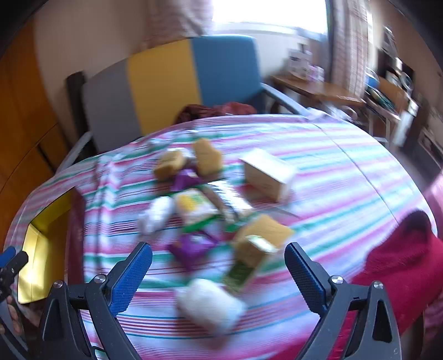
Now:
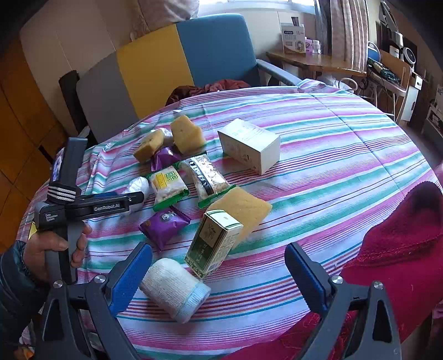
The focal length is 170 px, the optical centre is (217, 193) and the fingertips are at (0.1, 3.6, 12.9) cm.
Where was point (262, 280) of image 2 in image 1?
[285, 294]
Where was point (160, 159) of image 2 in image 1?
[183, 180]
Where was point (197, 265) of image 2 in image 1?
[236, 284]
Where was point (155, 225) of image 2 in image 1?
[185, 246]
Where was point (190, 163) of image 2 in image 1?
[213, 187]
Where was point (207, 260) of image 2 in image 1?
[245, 279]
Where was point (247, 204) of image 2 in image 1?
[274, 230]
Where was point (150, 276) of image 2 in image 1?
[189, 296]
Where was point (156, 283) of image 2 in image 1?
[196, 302]
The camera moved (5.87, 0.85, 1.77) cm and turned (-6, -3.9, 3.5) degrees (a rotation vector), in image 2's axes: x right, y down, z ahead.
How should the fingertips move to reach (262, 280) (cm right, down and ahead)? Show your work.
In image 1: (285, 294)
Lens distortion: too large to triangulate
Depth by eye ≈ 17.1 cm
Right of the camera ≈ 5.1 cm
Down from the camera ≈ 9.9 cm
Offset = (right, down, depth) − fingertips = (5.1, 9.9, 17.1) − (0.1, 3.6, 12.9) = (5.0, 6.3, 4.2) cm
Between the fingers? no
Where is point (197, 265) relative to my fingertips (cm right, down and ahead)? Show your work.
In image 1: (236, 284)
Lens distortion: large, but it has little effect on this depth
Corrected for the turn = (236, 284) rotated by (6, 3.9, -3.5) degrees = (251, 261)
Shift in x = 251 − 197 = 54 px
Pixels from centre = 251 − 217 = 34 px
Depth = (focal length × move right − pixels from centre × move ahead) ÷ shift = (170 × 5.87 − 34 × 1.77) ÷ 54 = (997.9 − 60.18) ÷ 54 = 937.72 ÷ 54 = 17.4 cm
Right of the camera ≈ -2.2 cm
Down from the camera ≈ 7.9 cm
Offset = (right, down, depth) − fingertips = (-2.2, 7.9, 17.4) − (0.1, 3.6, 12.9) = (-2.3, 4.3, 4.5) cm
Between the fingers? no
